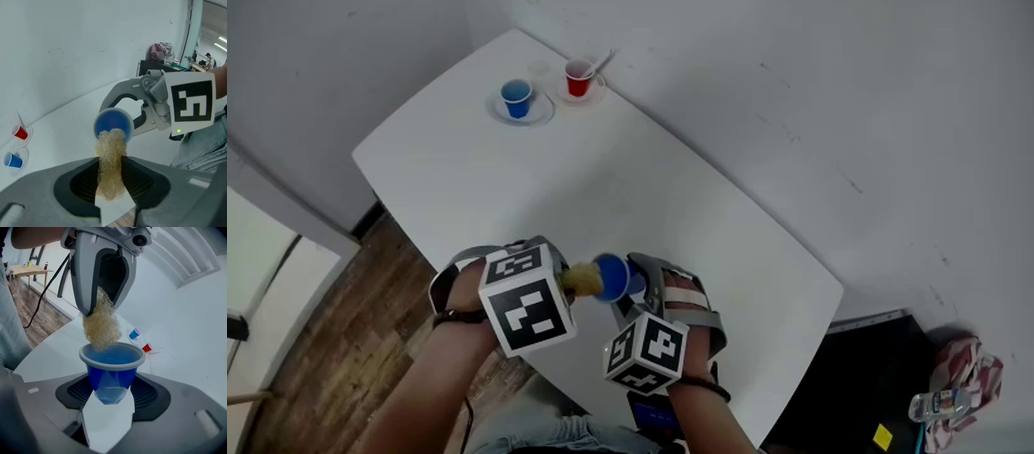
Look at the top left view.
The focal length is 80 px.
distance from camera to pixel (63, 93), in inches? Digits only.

17.4

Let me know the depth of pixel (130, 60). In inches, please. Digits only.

25.0

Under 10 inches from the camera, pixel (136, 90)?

Yep

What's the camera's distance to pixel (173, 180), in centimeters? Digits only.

3.6

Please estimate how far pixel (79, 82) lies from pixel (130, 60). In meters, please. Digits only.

0.484

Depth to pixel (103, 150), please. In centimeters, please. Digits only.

9.9

